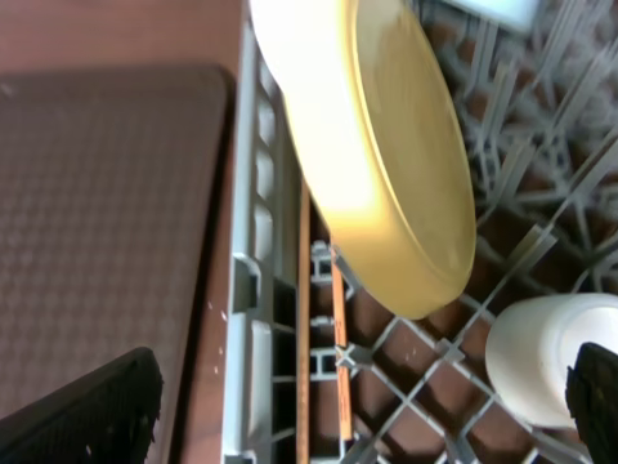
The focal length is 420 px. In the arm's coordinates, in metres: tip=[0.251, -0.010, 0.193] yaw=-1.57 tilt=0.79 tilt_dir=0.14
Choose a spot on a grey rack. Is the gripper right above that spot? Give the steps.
Grey rack: at (529, 245)
Spot straight below the gripper: (400, 384)
Error right in the image ≈ 0.077 m
Error up in the image ≈ 0.072 m
Image right, in the arm's axes = (cos(yaw), sin(yaw)) = (cos(-1.57), sin(-1.57)) = (0.001, -1.000)
Image up, in the arm's axes = (-sin(yaw), cos(yaw)) = (1.000, 0.001)
Move = error right × image right + error up × image up = 0.077 × (0.001, -1.000) + 0.072 × (1.000, 0.001) = (0.072, -0.077) m
Target = tip + move = (0.251, -0.010) + (0.072, -0.077) = (0.323, -0.087) m
Distance to move = √(0.072² + (-0.077)²) = 0.105 m
Lined up (within 0.02 m)? 0.105 ≥ 0.02, so no
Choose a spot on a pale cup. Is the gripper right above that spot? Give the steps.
Pale cup: at (524, 356)
Spot straight below the gripper: (400, 384)
Error right in the image ≈ 0.064 m
Error up in the image ≈ 0.012 m
Image right, in the arm's axes = (cos(yaw), sin(yaw)) = (cos(-1.57), sin(-1.57)) = (0.001, -1.000)
Image up, in the arm's axes = (-sin(yaw), cos(yaw)) = (1.000, 0.001)
Move = error right × image right + error up × image up = 0.064 × (0.001, -1.000) + 0.012 × (1.000, 0.001) = (0.012, -0.064) m
Target = tip + move = (0.251, -0.010) + (0.012, -0.064) = (0.263, -0.074) m
Distance to move = √(0.012² + (-0.064)²) = 0.065 m
Lined up (within 0.02 m)? 0.065 ≥ 0.02, so no
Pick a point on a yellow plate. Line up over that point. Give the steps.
Yellow plate: at (388, 155)
Spot straight below the gripper: (400, 384)
Error right in the image ≈ 0.006 m (measured parallel to the ground, though from here the point appears left of the landing spot)
Error up in the image ≈ 0.080 m
Image right, in the arm's axes = (cos(yaw), sin(yaw)) = (cos(-1.57), sin(-1.57)) = (0.001, -1.000)
Image up, in the arm's axes = (-sin(yaw), cos(yaw)) = (1.000, 0.001)
Move = error right × image right + error up × image up = 0.006 × (0.001, -1.000) + 0.080 × (1.000, 0.001) = (0.080, -0.006) m
Target = tip + move = (0.251, -0.010) + (0.080, -0.006) = (0.331, -0.016) m
Distance to move = √(0.080² + (-0.006)²) = 0.080 m
Lined up before the move (within 0.02 m)? 0.080 ≥ 0.02, so no
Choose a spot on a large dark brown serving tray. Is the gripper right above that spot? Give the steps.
Large dark brown serving tray: at (80, 232)
Spot straight below the gripper: (400, 384)
Error right in the image ≈ -0.270 m
Error up in the image ≈ 0.118 m
Image right, in the arm's axes = (cos(yaw), sin(yaw)) = (cos(-1.57), sin(-1.57)) = (0.001, -1.000)
Image up, in the arm's axes = (-sin(yaw), cos(yaw)) = (1.000, 0.001)
Move = error right × image right + error up × image up = -0.270 × (0.001, -1.000) + 0.118 × (1.000, 0.001) = (0.118, 0.270) m
Target = tip + move = (0.251, -0.010) + (0.118, 0.270) = (0.369, 0.260) m
Distance to move = √(0.118² + 0.270²) = 0.295 m
Lined up (within 0.02 m)? 0.295 ≥ 0.02, so no
